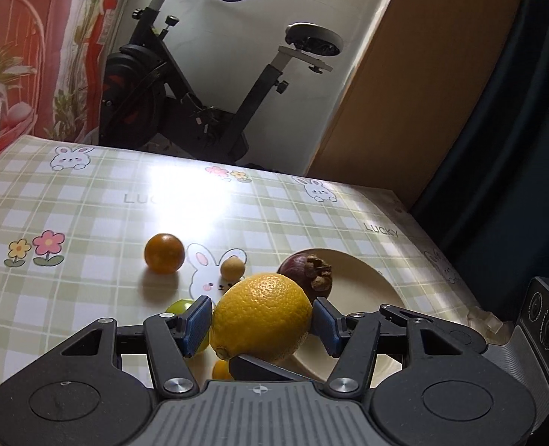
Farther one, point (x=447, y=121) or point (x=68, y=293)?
point (x=447, y=121)
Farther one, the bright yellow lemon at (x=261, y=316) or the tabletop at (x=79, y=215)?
tabletop
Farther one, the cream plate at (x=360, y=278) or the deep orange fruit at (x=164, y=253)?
cream plate
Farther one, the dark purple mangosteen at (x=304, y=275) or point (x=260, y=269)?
point (x=260, y=269)
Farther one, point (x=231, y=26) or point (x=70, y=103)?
point (x=231, y=26)
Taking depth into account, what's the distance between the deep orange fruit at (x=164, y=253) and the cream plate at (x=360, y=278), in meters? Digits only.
0.254
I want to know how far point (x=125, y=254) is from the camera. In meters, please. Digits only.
0.278
